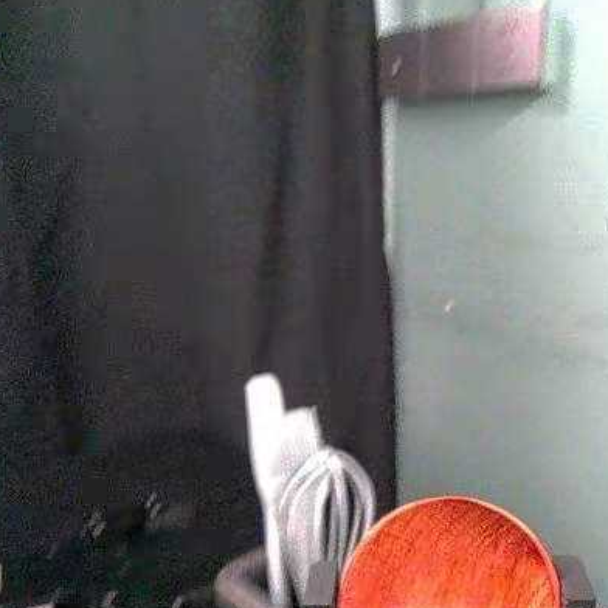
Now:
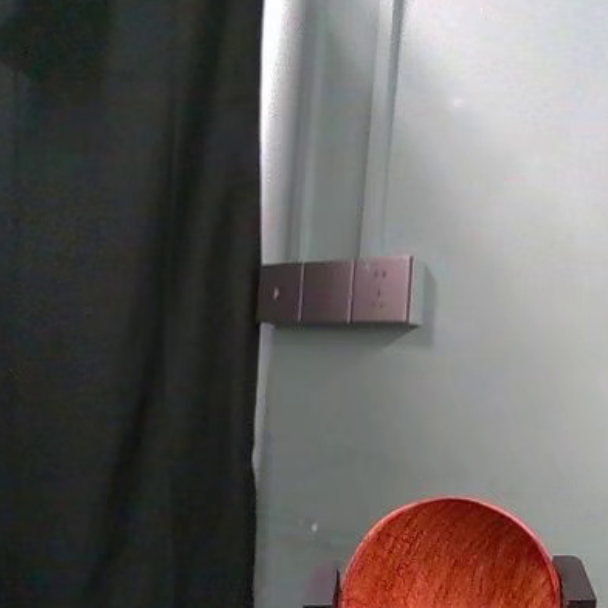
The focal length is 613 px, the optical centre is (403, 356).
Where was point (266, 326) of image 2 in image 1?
[388, 102]
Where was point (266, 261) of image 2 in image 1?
[382, 29]
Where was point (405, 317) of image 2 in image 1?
[537, 76]
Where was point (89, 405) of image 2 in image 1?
[230, 198]
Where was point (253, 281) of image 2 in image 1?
[371, 54]
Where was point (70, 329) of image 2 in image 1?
[201, 122]
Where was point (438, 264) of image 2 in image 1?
[575, 9]
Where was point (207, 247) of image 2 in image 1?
[319, 19]
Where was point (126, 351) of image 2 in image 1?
[255, 141]
